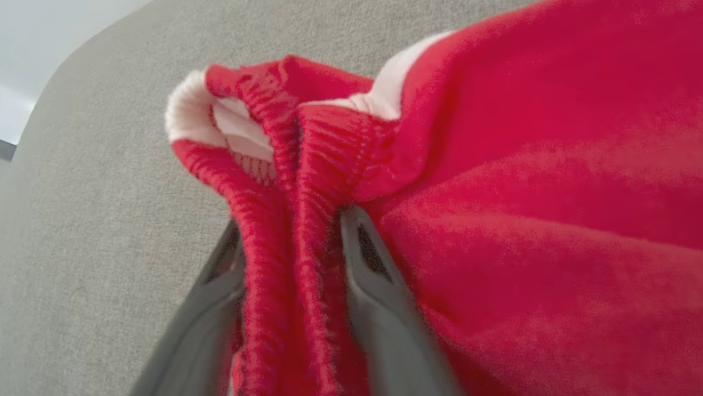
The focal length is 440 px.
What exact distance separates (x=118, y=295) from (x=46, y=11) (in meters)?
0.639

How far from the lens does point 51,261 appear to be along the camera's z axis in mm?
323

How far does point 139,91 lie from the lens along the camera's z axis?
0.326 m

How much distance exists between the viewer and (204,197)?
0.712ft

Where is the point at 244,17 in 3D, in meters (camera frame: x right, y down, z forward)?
(-0.066, -0.112, 0.266)

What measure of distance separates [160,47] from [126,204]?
0.458ft

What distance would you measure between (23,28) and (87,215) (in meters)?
0.620

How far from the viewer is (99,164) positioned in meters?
0.320

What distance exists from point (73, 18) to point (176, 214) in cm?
62.7

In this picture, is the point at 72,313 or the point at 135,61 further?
the point at 135,61

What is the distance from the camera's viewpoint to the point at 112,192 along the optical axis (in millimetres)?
289

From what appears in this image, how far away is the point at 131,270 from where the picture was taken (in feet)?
0.786

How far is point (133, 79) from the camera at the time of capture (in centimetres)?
34.3

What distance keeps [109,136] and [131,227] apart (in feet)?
0.368

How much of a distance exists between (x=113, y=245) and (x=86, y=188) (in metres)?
0.088

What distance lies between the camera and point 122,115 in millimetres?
328

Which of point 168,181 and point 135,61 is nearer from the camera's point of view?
point 168,181

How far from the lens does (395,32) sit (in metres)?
0.182

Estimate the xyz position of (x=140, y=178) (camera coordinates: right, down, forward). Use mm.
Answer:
(-136, -13, 270)

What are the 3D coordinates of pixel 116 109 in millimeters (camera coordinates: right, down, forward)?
(-192, -73, 339)
